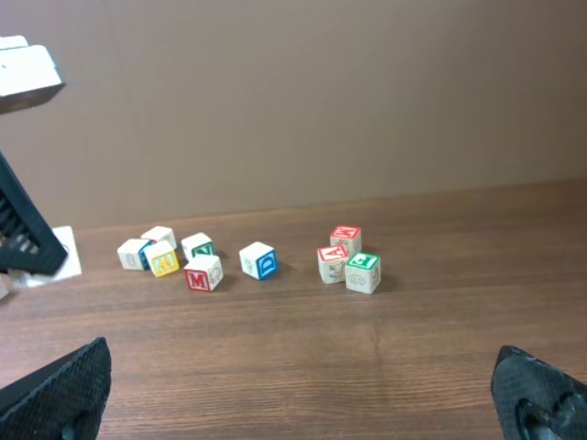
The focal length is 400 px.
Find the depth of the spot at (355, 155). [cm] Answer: 61.1cm
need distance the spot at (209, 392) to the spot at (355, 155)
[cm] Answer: 40.8cm
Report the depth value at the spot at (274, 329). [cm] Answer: 38.5cm
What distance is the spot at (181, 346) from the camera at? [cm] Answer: 37.8cm
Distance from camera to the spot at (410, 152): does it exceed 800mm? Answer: no
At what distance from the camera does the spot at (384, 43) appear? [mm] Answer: 541mm
